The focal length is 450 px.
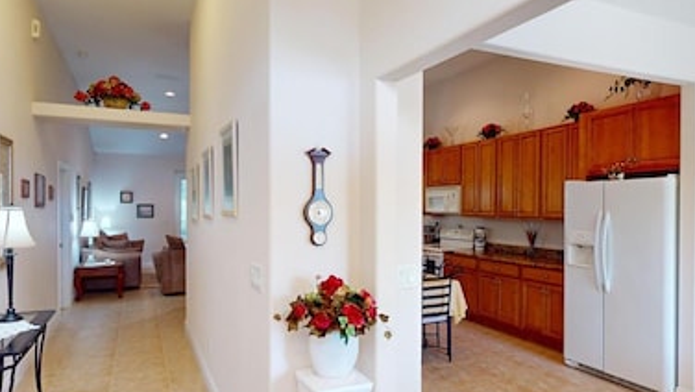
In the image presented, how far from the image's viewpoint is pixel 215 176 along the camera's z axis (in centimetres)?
305

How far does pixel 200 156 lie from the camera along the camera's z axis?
3944 mm

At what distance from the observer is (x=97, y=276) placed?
22.5ft

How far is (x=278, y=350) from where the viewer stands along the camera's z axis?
1.90m

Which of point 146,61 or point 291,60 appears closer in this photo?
point 291,60

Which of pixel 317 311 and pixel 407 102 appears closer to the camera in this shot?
pixel 317 311

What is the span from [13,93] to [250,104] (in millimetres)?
2722

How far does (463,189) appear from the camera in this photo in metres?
6.01

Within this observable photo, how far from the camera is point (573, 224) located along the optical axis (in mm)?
4054

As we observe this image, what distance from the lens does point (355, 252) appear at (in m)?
2.05

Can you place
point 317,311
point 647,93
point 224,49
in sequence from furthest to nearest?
1. point 647,93
2. point 224,49
3. point 317,311

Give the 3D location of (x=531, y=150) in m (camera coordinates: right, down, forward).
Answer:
(2.00, -0.48, 5.02)

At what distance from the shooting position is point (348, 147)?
2.04 meters

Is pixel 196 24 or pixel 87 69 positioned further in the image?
pixel 87 69

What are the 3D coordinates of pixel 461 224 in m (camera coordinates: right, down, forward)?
(1.60, 0.42, 6.45)

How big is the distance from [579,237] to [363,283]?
279 centimetres

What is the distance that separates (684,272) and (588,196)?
905mm

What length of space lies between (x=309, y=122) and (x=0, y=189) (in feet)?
8.99

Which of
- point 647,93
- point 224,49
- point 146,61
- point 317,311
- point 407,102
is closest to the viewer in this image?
point 317,311

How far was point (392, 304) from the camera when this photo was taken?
6.50 feet

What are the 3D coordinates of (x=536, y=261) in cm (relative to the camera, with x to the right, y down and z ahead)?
(201, 71, 486)

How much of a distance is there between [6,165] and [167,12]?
231 centimetres

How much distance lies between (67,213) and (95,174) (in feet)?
13.4
